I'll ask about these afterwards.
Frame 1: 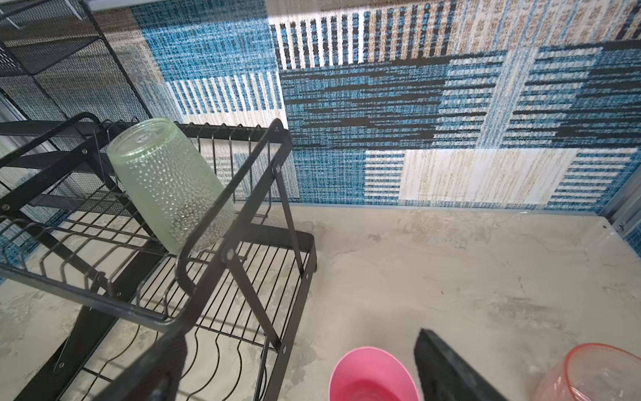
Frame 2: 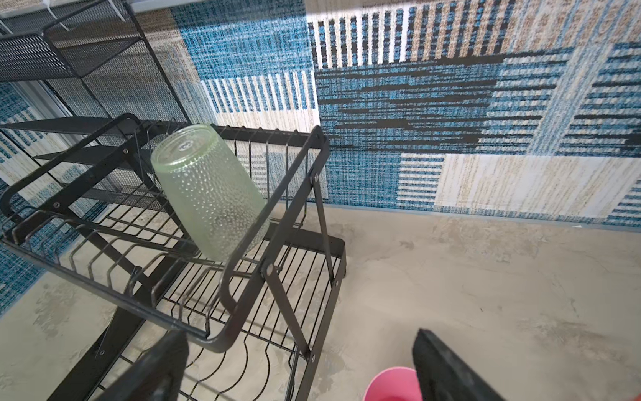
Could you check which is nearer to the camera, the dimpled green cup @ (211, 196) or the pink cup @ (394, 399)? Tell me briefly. The closer one is the dimpled green cup.
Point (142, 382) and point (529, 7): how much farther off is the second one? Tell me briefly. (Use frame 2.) Something like 9.7 inches.
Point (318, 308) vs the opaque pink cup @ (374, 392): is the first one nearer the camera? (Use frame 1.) Nope.
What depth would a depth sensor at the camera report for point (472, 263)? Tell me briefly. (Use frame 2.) It's roughly 16.8 inches from the lens.
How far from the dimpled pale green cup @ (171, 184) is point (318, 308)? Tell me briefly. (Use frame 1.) About 11.2 inches apart.
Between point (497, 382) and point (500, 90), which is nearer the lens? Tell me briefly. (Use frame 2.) Point (497, 382), I think.
